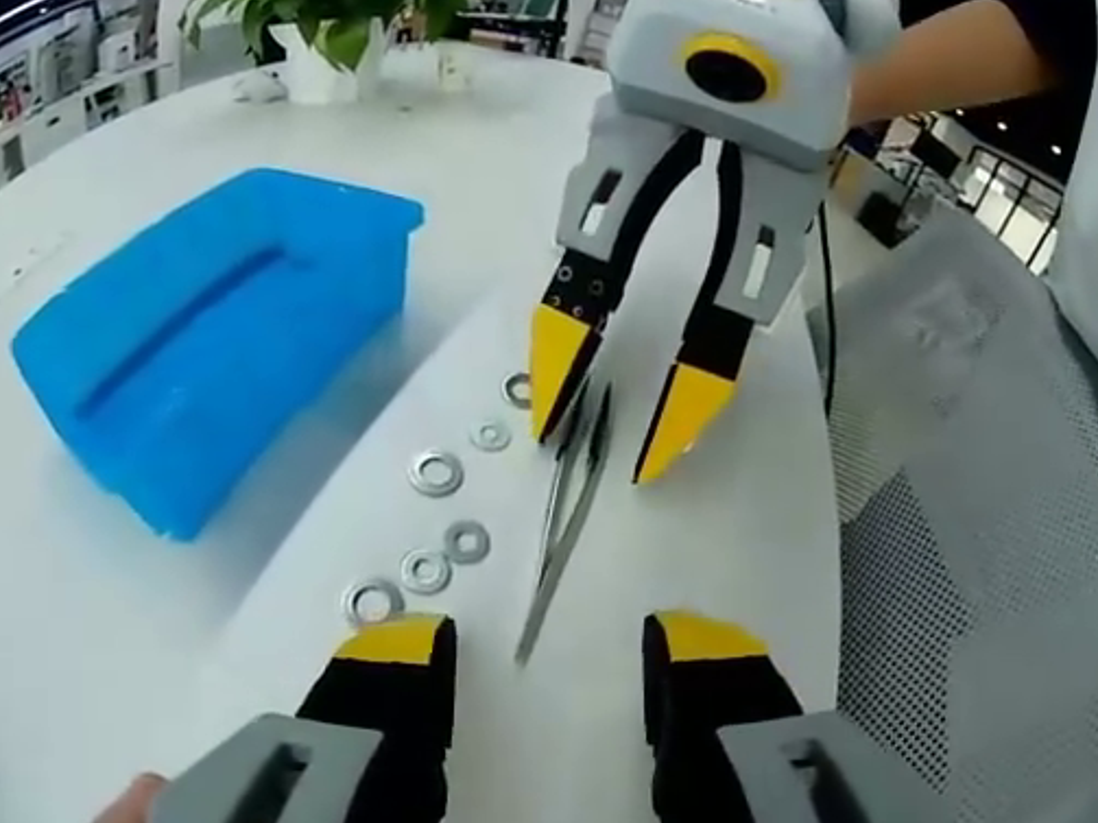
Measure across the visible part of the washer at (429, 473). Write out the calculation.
Real size ≈ 2.0 cm
Endpoints: (409, 473), (463, 473)
Size in the image = 463 - 409 = 54 px
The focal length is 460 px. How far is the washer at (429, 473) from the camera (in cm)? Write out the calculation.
Depth = focal length × real size / size in the image = 460 × 2.0 / 54 = 17.0 cm
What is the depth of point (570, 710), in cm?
11.7
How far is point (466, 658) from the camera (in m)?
0.123
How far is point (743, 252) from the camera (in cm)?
13.8
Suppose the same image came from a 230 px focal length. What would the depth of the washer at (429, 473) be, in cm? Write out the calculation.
Depth = focal length × real size / size in the image = 230 × 2.0 / 54 = 8.5 cm
